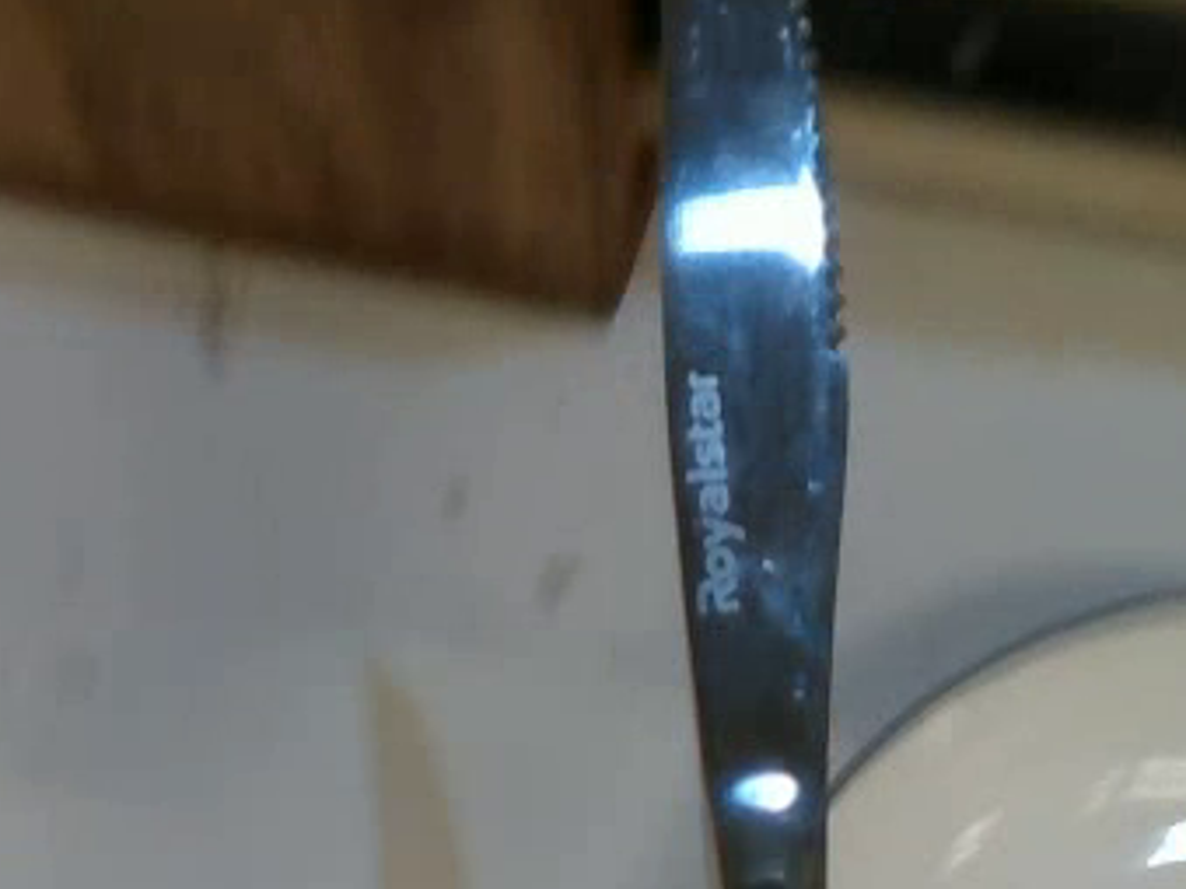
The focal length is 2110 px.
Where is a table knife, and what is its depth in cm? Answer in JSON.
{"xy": [746, 477], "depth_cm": 17.2}
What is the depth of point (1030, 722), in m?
0.361
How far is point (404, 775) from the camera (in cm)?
39.9
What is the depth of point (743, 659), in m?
0.173
